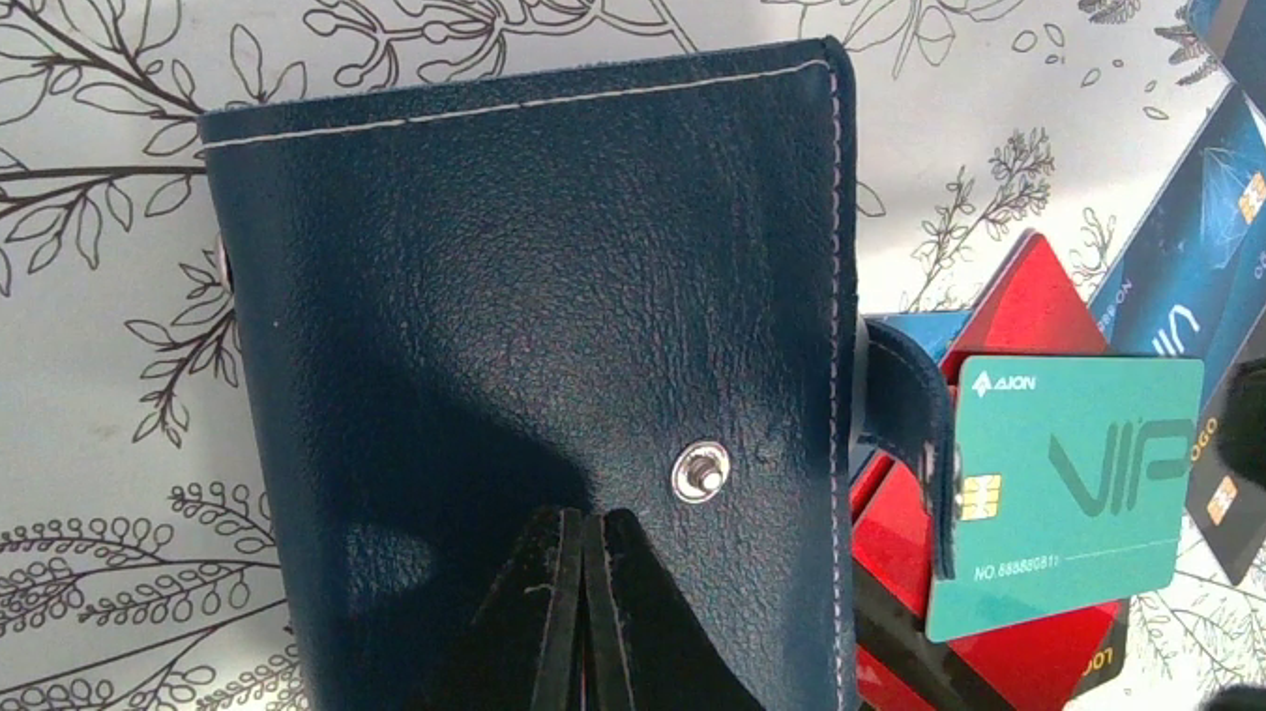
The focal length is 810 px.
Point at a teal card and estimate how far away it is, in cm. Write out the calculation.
Position in the image: (1077, 425)
Endpoints: (1048, 615), (1084, 357)
Apparent span = √((1084 − 1048)² + (615 − 357)²) = 260 px
Real span ≈ 5.4 cm
Distance from the camera = focal length × real span / apparent span = 810 × 5.4 / 260 = 16.8 cm
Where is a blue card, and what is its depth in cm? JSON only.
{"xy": [1199, 270], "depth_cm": 18.2}
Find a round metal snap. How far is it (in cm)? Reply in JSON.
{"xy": [703, 468], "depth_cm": 10.3}
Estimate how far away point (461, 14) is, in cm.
10.2
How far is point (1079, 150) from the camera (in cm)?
15.9
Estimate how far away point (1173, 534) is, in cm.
18.5
